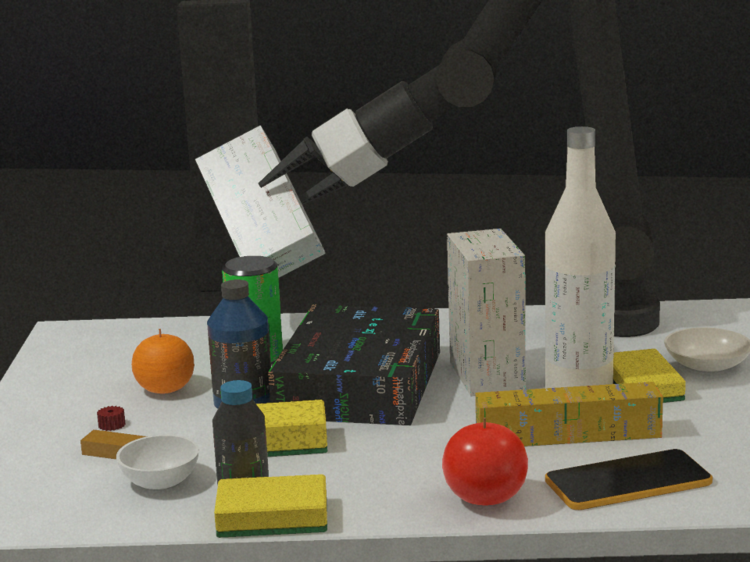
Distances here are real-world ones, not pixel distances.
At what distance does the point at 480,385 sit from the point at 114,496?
0.435 meters

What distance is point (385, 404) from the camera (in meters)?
1.597

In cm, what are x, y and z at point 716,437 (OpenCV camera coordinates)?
(35.7, 16.4, 154.5)

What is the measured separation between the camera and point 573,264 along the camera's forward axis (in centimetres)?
158.8

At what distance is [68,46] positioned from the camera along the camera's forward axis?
505.9 centimetres

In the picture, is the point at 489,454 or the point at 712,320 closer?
the point at 489,454

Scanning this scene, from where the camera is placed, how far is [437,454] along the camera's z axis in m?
1.532

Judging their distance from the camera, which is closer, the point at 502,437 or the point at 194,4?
the point at 502,437

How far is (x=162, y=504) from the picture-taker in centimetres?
145.2

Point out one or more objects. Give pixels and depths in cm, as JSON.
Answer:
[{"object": "gear", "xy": [111, 417], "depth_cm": 161.4}, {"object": "bottle", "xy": [239, 434], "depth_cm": 142.6}]

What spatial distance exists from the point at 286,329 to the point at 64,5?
3412 mm

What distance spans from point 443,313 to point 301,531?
588mm

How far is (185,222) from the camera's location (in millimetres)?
4550

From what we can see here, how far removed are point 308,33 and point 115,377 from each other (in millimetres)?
3268

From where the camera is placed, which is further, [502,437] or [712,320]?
[712,320]

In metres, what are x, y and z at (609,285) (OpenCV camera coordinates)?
(0.256, 0.005, 1.609)

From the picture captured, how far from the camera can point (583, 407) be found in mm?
1531

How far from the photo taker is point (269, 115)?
5.009 meters
